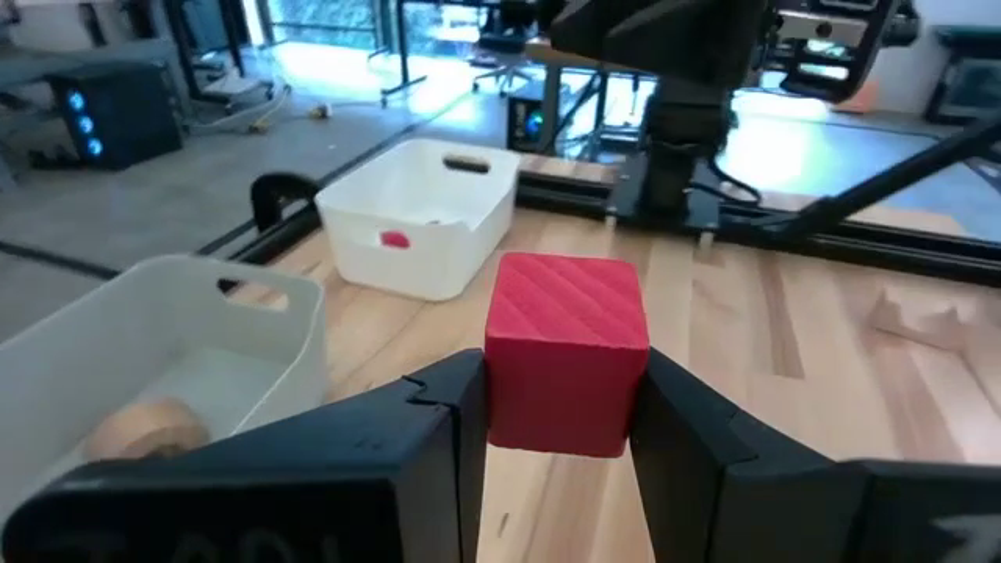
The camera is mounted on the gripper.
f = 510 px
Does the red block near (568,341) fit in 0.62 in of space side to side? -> no
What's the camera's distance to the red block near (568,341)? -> 3.6 in
